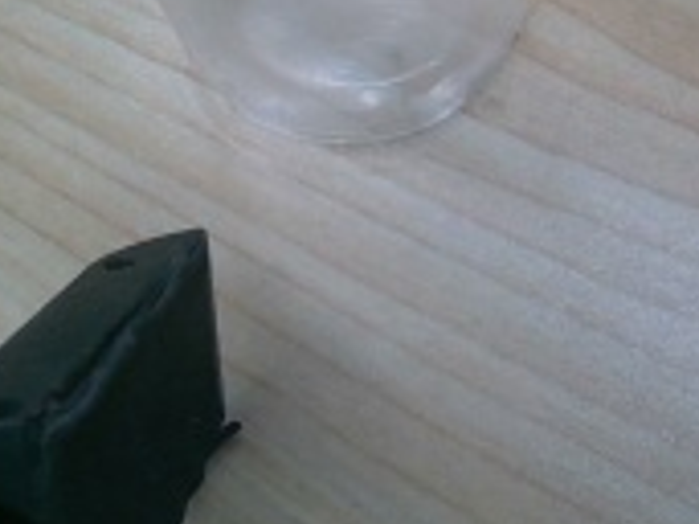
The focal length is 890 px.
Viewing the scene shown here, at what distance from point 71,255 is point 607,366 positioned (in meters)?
0.068

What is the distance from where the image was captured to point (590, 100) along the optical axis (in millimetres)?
118

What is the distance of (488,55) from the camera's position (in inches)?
4.66

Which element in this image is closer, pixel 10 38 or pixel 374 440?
pixel 374 440

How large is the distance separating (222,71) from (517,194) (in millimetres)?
42

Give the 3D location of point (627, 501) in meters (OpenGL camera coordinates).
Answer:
(0.030, -0.026, -0.095)

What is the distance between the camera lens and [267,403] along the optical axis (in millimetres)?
106

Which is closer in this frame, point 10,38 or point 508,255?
point 508,255

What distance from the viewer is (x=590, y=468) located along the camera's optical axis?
9.7 centimetres

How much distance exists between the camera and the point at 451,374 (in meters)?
0.104

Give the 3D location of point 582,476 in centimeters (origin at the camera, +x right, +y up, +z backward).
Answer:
(2.6, -2.4, -9.7)

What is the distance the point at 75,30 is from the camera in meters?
0.135

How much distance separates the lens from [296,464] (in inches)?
4.02

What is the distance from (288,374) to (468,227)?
0.029 metres

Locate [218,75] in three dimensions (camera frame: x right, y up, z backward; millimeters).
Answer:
(-17, 25, -121)

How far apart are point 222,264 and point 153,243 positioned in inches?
1.08

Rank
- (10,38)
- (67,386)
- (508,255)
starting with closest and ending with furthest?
(67,386) → (508,255) → (10,38)

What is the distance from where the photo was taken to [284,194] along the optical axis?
11.8 cm

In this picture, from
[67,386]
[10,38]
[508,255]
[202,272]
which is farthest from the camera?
[10,38]

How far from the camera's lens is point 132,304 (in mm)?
76

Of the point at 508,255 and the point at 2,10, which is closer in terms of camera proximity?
the point at 508,255

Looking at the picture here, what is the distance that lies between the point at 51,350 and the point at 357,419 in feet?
0.140
